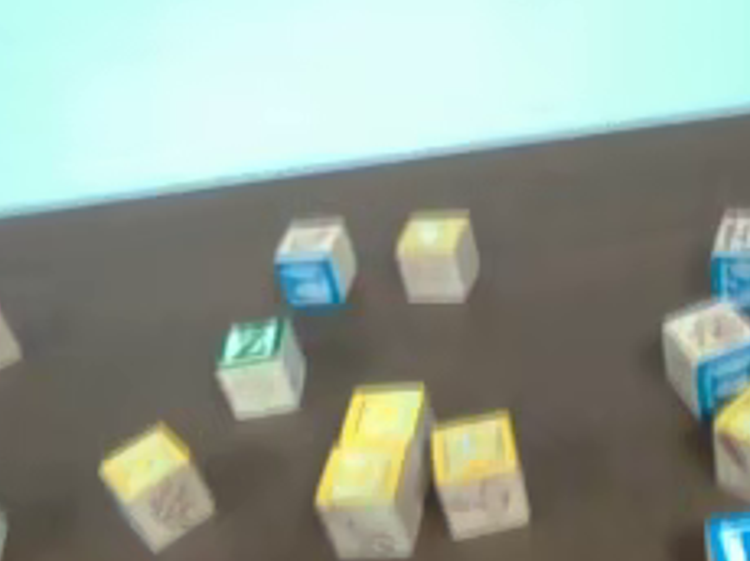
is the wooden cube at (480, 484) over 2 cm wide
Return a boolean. true
